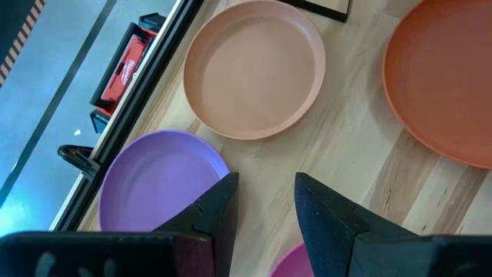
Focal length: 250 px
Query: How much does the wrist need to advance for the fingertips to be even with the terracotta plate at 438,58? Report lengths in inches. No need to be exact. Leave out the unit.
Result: 8
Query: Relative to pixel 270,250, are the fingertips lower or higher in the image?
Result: Higher
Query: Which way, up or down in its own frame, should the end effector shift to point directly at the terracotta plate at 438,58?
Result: up
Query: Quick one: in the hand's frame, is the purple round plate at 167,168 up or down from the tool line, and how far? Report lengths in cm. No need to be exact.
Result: down: 10
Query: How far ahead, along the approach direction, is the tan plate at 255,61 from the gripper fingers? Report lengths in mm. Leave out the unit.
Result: 257
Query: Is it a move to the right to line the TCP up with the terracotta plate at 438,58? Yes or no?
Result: Yes
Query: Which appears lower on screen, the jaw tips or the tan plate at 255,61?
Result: The jaw tips
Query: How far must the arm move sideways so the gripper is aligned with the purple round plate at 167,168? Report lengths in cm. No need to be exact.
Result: left: 12
